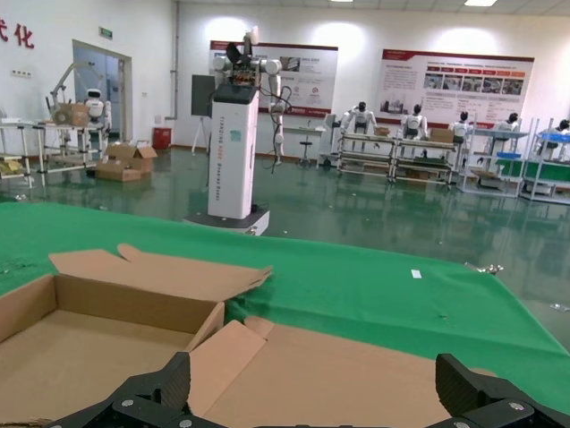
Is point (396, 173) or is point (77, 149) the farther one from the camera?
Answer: point (396, 173)
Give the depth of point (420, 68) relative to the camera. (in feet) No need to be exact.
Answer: 20
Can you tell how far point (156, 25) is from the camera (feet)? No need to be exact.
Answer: 21
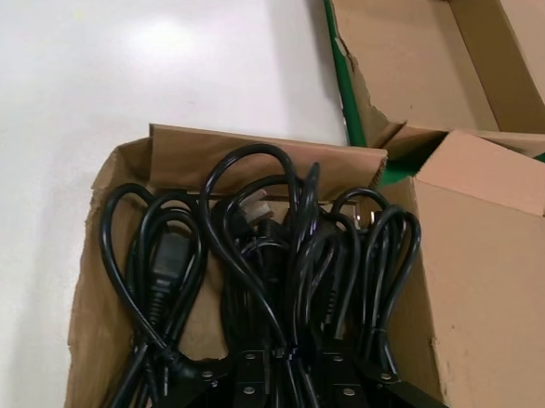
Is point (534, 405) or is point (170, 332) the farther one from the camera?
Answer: point (534, 405)
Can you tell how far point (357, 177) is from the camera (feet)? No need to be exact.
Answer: 1
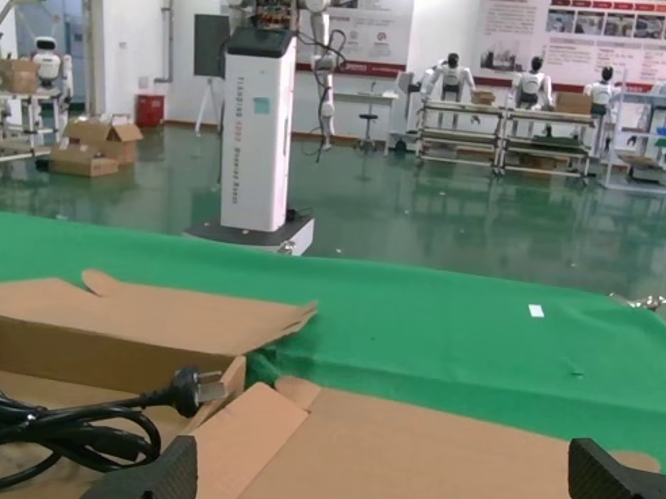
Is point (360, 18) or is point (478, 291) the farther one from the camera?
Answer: point (360, 18)
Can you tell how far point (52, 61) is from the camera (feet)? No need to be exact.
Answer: 16
